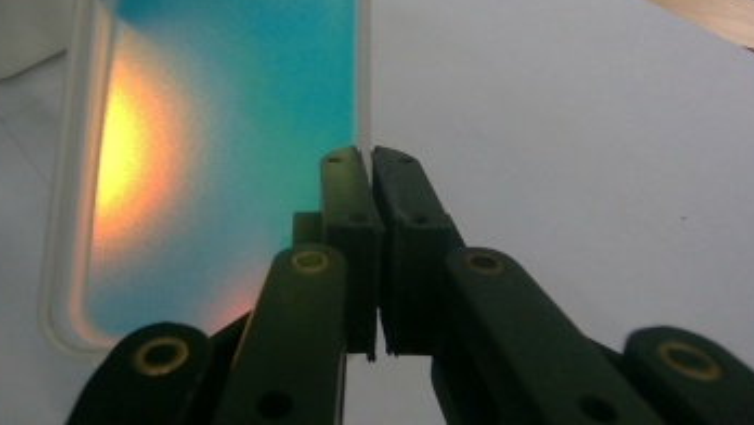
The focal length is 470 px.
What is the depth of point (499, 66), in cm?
30.8
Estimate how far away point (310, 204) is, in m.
0.105
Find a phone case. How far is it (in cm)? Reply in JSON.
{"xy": [215, 87], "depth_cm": 11.0}
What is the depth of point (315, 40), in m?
0.114
